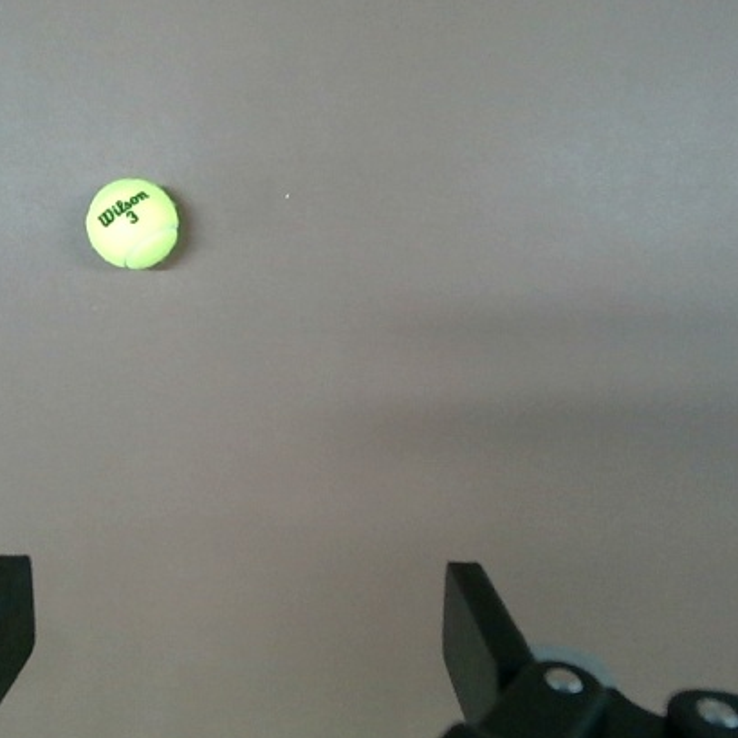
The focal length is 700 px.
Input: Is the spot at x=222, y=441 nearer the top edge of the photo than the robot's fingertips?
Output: Yes
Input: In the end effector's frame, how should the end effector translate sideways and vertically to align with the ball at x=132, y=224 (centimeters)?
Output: Left 10.0 cm, up 11.3 cm
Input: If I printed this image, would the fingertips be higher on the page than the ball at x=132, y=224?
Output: No
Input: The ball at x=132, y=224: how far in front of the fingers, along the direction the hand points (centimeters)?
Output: 35.6 cm
